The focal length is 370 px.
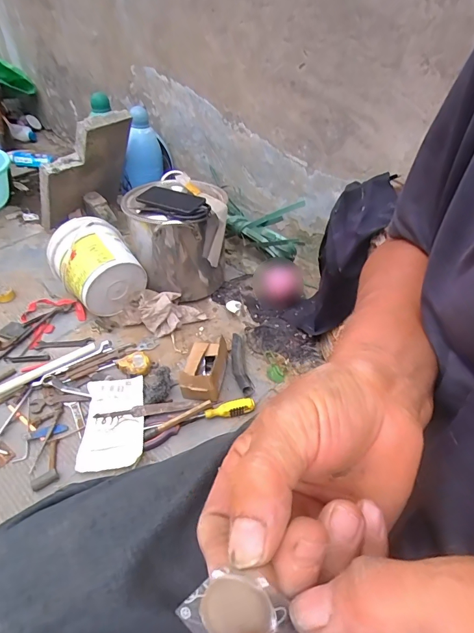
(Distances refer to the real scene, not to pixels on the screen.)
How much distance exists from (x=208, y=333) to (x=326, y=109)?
0.621m

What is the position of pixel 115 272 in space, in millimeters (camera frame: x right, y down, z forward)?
(-293, -106, 890)

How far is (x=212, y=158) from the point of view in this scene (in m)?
1.231

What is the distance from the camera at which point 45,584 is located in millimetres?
205

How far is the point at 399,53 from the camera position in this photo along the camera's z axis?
74.3 cm

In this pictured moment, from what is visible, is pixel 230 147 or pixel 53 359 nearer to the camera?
pixel 53 359

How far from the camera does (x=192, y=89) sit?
110.2 centimetres

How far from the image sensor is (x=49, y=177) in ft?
3.298

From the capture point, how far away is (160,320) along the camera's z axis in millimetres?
927

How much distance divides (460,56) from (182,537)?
896mm

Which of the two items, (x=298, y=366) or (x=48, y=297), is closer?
(x=298, y=366)

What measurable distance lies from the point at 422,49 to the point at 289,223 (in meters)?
0.525

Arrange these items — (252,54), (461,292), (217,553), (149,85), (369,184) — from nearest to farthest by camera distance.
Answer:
(217,553) → (461,292) → (369,184) → (252,54) → (149,85)

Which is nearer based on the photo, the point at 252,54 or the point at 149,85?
the point at 252,54

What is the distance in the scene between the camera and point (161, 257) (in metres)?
1.170

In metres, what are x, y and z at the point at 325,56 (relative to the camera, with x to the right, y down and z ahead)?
(0.192, -0.565, 0.807)

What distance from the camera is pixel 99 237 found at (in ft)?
3.020

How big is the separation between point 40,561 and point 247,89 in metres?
1.118

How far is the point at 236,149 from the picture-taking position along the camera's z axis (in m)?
1.166

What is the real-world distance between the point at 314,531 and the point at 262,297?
90.7 centimetres

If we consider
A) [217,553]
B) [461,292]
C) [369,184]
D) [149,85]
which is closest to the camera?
[217,553]

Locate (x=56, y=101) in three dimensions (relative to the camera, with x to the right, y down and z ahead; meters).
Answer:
(-0.725, -0.862, 1.467)

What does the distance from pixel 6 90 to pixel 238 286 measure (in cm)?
125.4
